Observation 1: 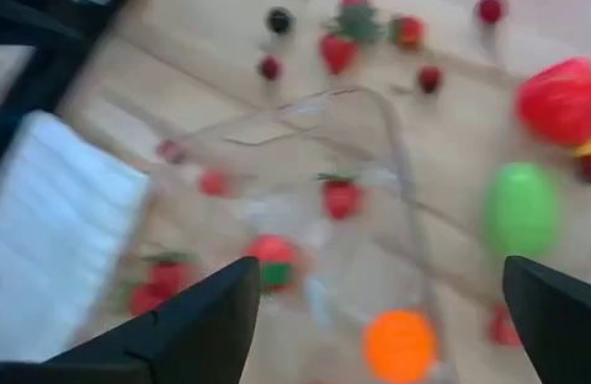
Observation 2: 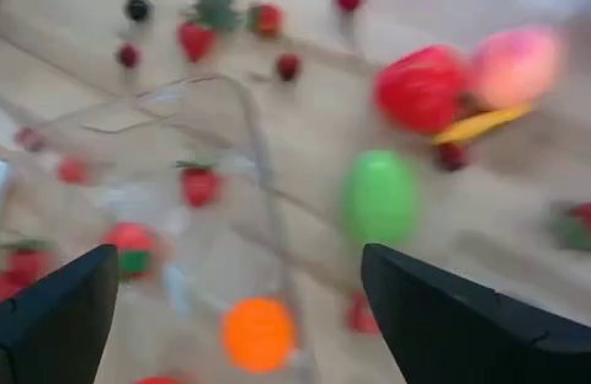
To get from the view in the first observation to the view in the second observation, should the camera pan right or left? right
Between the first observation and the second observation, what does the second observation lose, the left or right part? left
